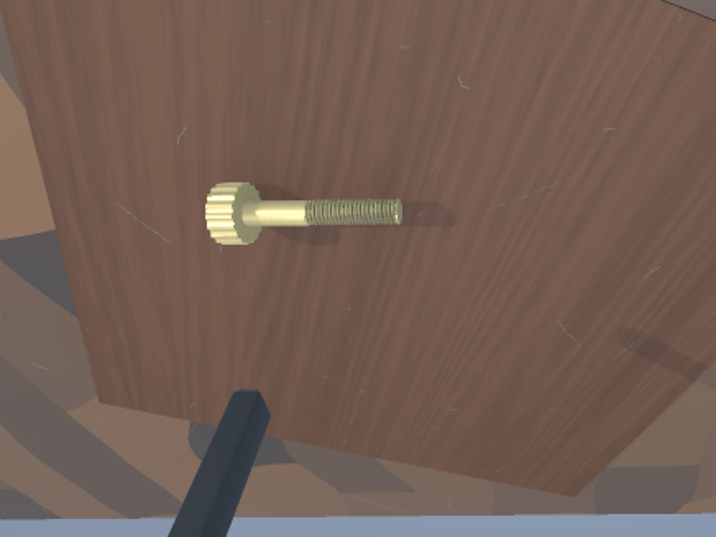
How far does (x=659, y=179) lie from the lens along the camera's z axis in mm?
145

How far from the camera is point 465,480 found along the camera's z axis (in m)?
0.304

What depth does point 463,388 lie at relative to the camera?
0.240 meters

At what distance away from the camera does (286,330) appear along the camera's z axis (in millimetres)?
235

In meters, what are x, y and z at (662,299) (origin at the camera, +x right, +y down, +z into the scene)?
(0.110, 0.012, 0.177)

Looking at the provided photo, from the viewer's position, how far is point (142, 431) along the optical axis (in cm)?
32.3

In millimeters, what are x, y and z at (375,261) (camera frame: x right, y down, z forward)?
(8, -2, 196)

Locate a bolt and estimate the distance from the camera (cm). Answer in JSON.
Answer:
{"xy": [245, 212], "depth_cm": 17.5}

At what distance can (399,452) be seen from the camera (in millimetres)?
290

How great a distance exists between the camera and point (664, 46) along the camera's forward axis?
0.119m

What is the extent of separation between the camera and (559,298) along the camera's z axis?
0.188 m
